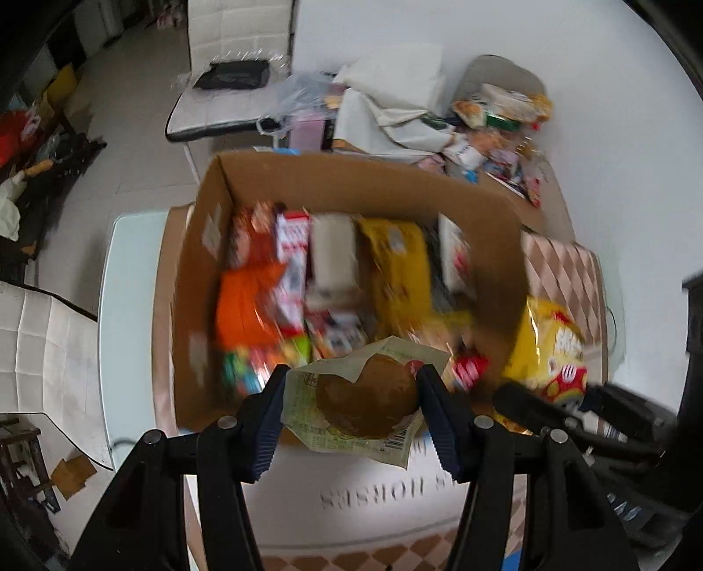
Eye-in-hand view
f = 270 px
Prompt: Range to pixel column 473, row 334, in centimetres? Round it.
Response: 34 cm

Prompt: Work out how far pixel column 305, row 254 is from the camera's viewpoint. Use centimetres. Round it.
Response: 29 cm

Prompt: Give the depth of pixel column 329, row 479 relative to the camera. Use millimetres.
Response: 274 mm

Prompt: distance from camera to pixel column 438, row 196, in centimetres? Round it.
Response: 28 cm

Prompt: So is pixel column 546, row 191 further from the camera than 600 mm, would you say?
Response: Yes

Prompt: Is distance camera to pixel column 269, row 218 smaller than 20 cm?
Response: No

